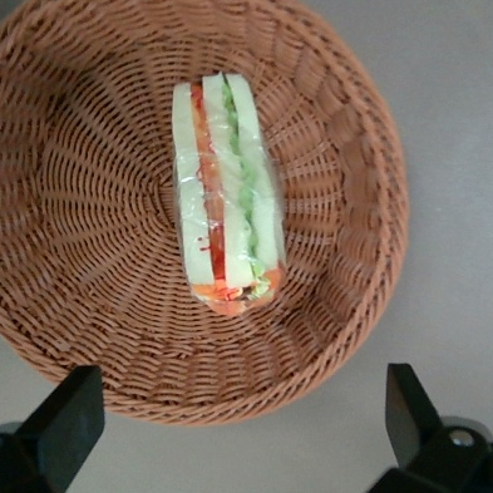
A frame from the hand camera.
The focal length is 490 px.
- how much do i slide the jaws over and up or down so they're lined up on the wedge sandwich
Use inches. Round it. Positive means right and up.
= (-1, +2)
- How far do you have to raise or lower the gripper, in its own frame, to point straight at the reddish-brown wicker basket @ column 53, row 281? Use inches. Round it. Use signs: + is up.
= -1
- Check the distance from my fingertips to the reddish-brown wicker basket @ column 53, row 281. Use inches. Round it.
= 10
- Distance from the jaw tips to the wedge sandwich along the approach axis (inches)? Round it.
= 4
